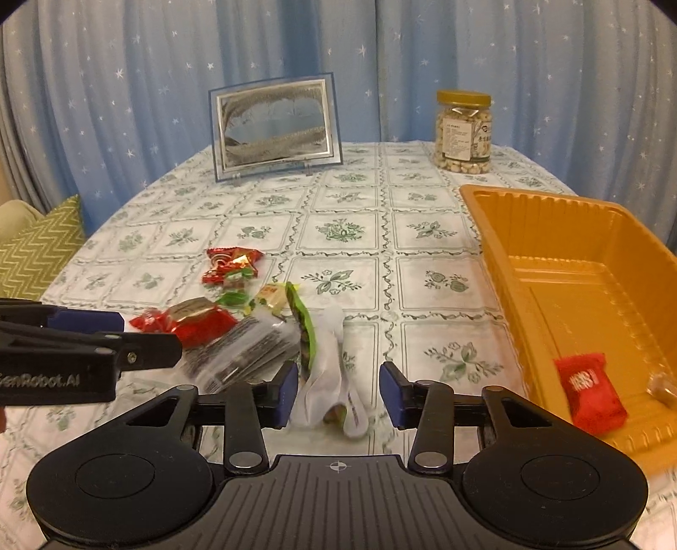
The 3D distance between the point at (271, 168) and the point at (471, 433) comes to 48.1 cm.
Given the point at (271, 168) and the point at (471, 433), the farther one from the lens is the point at (271, 168).
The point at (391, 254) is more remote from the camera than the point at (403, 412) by 20.5 cm.
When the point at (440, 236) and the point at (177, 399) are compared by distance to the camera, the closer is the point at (177, 399).
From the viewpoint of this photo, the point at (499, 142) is 64.0 cm away.
